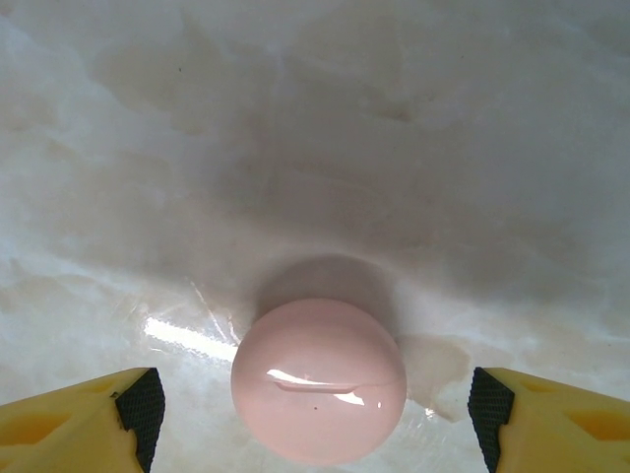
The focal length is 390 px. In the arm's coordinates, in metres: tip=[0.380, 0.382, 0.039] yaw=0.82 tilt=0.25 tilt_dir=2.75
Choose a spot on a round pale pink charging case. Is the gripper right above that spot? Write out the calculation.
Round pale pink charging case: at (318, 382)
Going straight down, the gripper lands at: (319, 376)
Offset right in the image ≈ 0.000 m
Offset up in the image ≈ -0.001 m
Image right, in the arm's axes = (cos(yaw), sin(yaw)) = (cos(0.82), sin(0.82)) = (0.682, 0.731)
Image up, in the arm's axes = (-sin(yaw), cos(yaw)) = (-0.731, 0.682)
Move = offset right · image right + offset up · image up = 0.000 · (0.682, 0.731) + (-0.001) · (-0.731, 0.682) = (0.001, -0.001) m
Goal = tip + move = (0.380, 0.382) + (0.001, -0.001) = (0.381, 0.381) m
Distance to move = √(0.001² + (-0.001)²) = 0.001 m
Lined up (within 0.02 m)? 0.001 < 0.02, so yes
